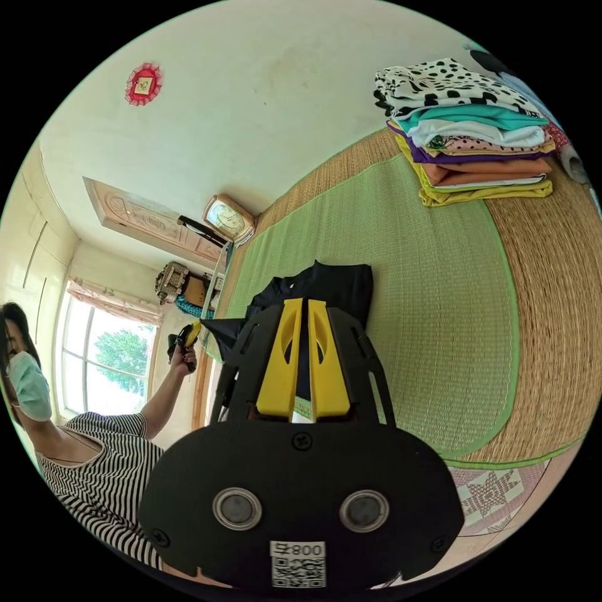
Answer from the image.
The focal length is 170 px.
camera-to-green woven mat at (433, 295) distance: 0.282 metres
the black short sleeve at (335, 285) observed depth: 0.474 metres
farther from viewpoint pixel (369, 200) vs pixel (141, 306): Pixel (141, 306)
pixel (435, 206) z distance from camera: 0.299 metres
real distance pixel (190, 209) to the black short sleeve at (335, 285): 1.476 metres
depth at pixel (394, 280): 0.354 metres
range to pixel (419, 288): 0.306 metres
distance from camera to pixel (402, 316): 0.320 metres
